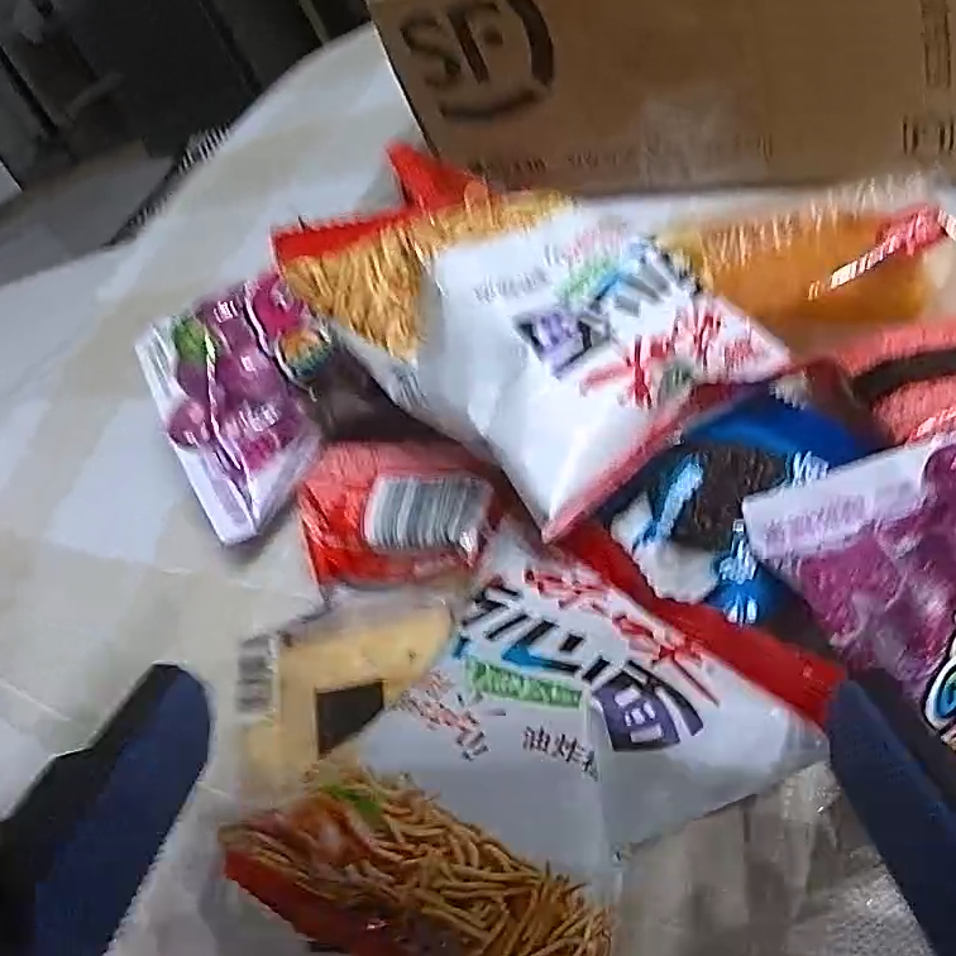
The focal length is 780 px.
gripper opening for the red snack bag at pixel (392, 515)	36 mm.
the cardboard box at pixel (730, 13) range from camera	204 mm.
the red snack bag at pixel (392, 515) camera range	190 mm.
